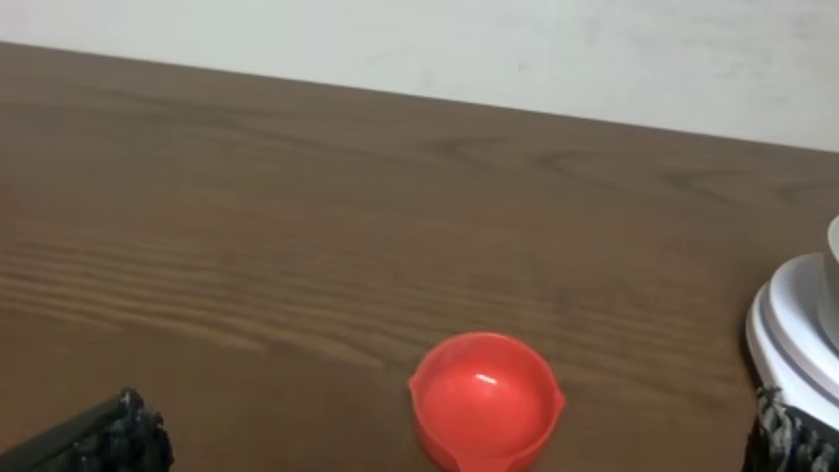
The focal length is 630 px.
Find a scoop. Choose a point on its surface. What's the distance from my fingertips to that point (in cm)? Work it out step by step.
Where the fingertips would meet: at (455, 440), depth ≈ 9.5 cm
Scoop: at (488, 401), depth ≈ 29.3 cm
Ahead = object depth − fingertip depth = 29.3 − 9.5 = 19.8 cm
Right of the fingertips ≈ 1.3 cm
Down from the fingertips ≈ 5.2 cm
Total distance = √(ahead² + right² + down²) = √(19.8² + 1.3² + 5.2²) = 20.5 cm
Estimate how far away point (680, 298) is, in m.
0.390
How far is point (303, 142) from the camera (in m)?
0.506
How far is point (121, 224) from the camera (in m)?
0.392
